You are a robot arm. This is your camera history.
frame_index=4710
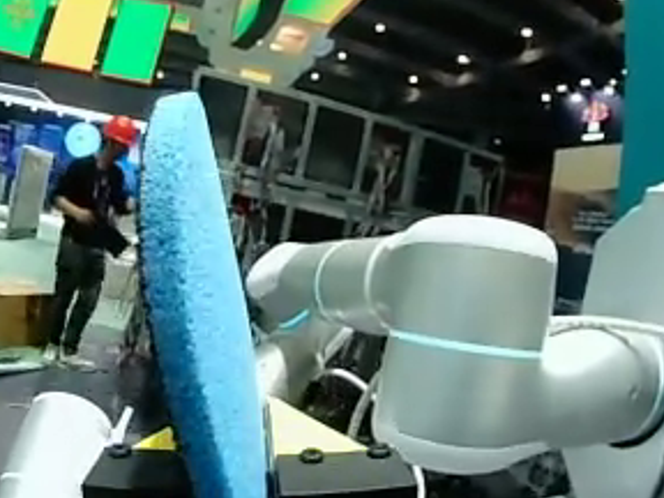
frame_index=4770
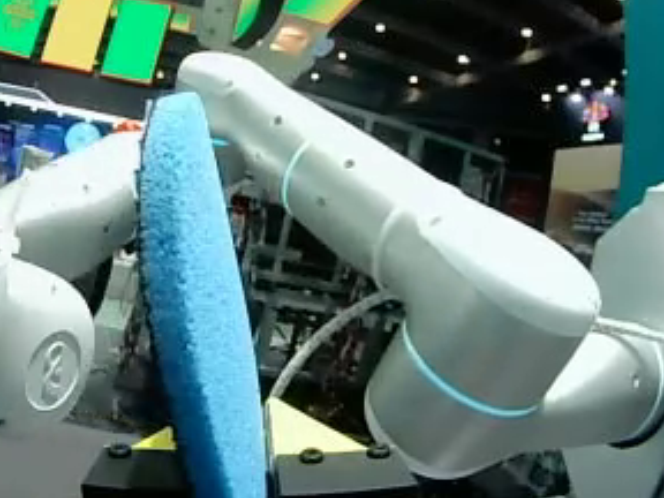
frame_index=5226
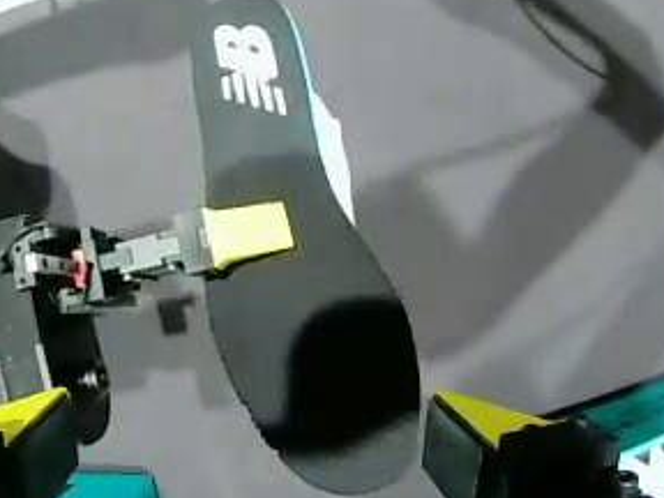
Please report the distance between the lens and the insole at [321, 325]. 0.7 feet
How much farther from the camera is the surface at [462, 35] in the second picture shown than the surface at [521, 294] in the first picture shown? 22.2 feet
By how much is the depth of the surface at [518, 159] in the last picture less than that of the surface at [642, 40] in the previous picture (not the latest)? 4.9 feet
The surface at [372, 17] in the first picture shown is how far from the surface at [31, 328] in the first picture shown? 21.1 feet
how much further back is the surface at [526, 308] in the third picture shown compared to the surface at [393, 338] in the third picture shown 1.0 feet
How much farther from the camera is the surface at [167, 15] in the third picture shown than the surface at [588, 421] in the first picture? 0.5 feet
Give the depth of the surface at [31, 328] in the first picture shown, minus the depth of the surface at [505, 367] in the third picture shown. 7.9 feet
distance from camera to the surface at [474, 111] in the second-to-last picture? 24.6 feet
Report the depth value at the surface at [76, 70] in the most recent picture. 1.6 feet
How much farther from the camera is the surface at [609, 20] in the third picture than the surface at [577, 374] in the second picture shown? 0.6 feet
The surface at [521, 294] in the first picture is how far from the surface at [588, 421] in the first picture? 0.5 feet
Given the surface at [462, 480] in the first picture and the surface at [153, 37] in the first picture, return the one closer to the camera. the surface at [462, 480] in the first picture
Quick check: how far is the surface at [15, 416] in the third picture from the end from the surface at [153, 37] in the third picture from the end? 22.9 feet
